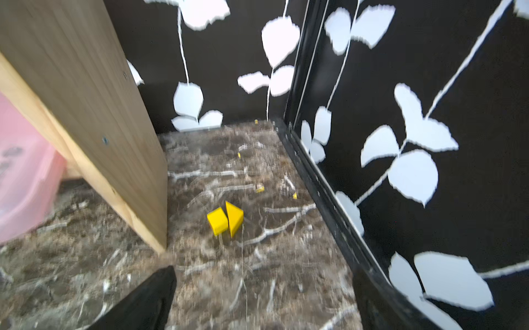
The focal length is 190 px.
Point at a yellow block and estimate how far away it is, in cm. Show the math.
Location: (217, 219)
Edges: (212, 211), (223, 231)
Span in pixels = √((223 − 212)² + (231 − 211)²) = 23 px
Actual span ≈ 4.0 cm
Depth = focal length × actual span ÷ span in pixels = 190 × 4.0 ÷ 23 = 33.0 cm
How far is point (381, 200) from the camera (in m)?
0.376
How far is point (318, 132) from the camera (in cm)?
52.3
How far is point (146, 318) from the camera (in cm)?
7.5
